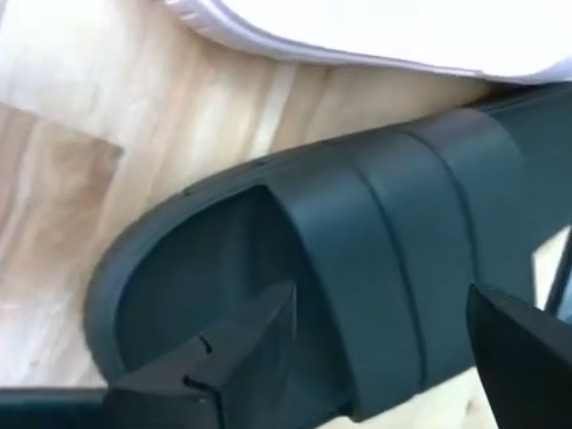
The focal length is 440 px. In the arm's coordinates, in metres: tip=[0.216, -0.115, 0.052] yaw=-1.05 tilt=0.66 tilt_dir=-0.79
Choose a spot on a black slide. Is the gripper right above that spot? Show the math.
Black slide: pixel (361, 251)
Where the gripper would land: (290, 260)
Gap right in the image: about 0.018 m
Gap up in the image: about 0.003 m
Image right, in the arm's axes = (cos(yaw), sin(yaw)) = (cos(-1.05), sin(-1.05)) = (0.498, -0.867)
Image up, in the arm's axes = (-sin(yaw), cos(yaw)) = (0.867, 0.498)
Move = gap right * image right + gap up * image up = 0.018 * (0.498, -0.867) + 0.003 * (0.867, 0.498) = (0.012, -0.014) m
New position = tip + move = (0.216, -0.115) + (0.012, -0.014) = (0.228, -0.129) m
Distance to move = sqrt(0.012^2 + (-0.014)^2) = 0.018 m
Lined up (within 0.02 m)? 0.018 < 0.02, so yes
